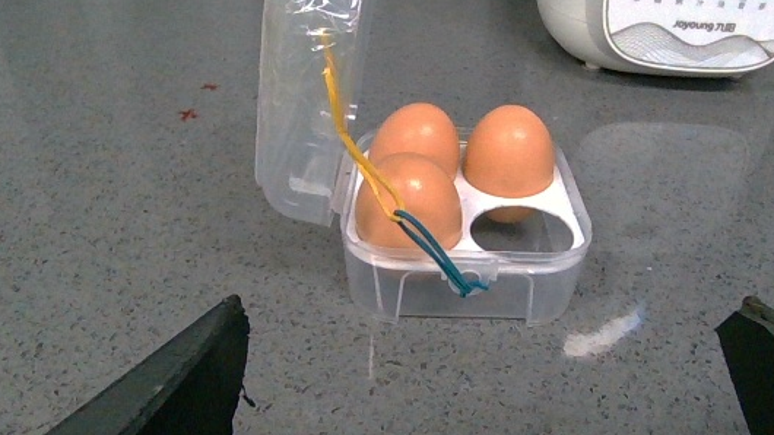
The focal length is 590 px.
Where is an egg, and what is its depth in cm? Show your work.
Location: (422, 129)
Edges: (379, 129), (459, 144)
Apparent size = sqrt((459 - 379)^2 + (144 - 129)^2) = 81 px
Real size: about 3.7 cm
Distance = focal length * real size / apparent size = 590 * 3.7 / 81 = 27.0 cm
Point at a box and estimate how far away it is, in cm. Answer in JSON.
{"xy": [319, 0], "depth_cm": 16.7}
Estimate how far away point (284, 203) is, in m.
0.21
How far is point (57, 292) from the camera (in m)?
0.24
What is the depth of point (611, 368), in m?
0.22
